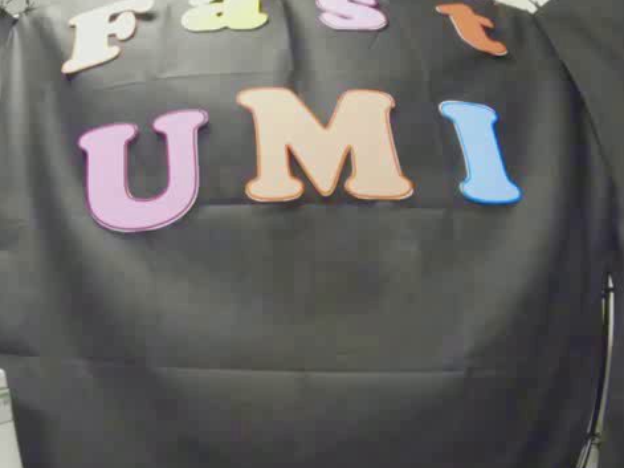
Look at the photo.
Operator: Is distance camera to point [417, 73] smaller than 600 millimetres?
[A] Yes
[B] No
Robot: B
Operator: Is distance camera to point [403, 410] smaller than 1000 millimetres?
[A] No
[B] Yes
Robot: B
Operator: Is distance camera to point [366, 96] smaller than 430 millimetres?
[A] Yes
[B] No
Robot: B
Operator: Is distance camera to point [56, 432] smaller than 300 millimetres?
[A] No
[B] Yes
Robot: A
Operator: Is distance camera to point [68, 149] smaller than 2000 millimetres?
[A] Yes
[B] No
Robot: A
